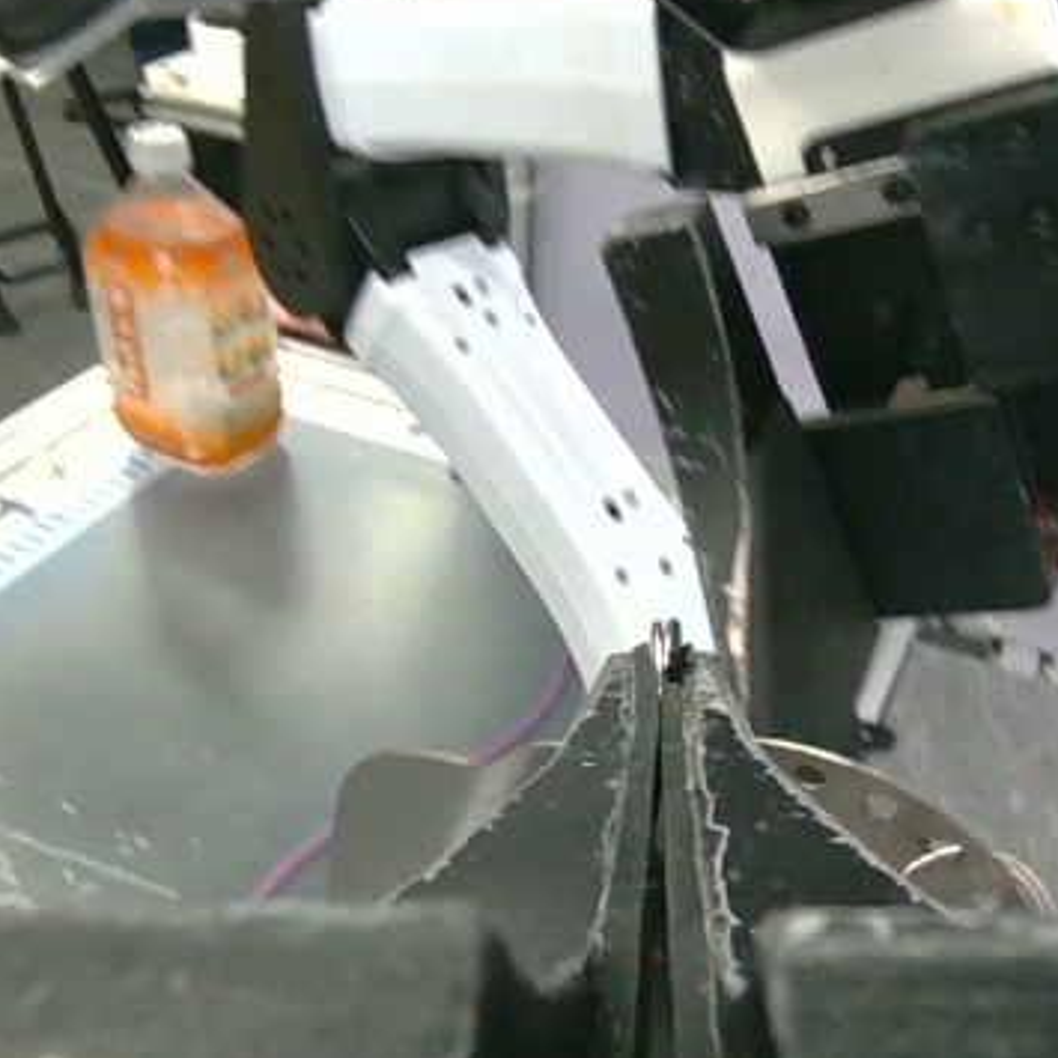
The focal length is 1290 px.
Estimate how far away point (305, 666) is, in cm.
67.1
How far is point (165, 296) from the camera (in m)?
0.722
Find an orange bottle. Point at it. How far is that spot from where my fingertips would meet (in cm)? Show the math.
Where the fingertips would meet: at (662, 677), depth ≈ 15.0 cm
Orange bottle: at (186, 335), depth ≈ 73.7 cm
Ahead = object depth − fingertip depth = 73.7 − 15.0 = 58.7 cm
Right of the fingertips ≈ -27.9 cm
Down from the fingertips ≈ -12.9 cm
Total distance = √(ahead² + right² + down²) = √(58.7² + (-27.9)² + (-12.9)²) = 66.3 cm
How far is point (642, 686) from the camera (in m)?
0.129
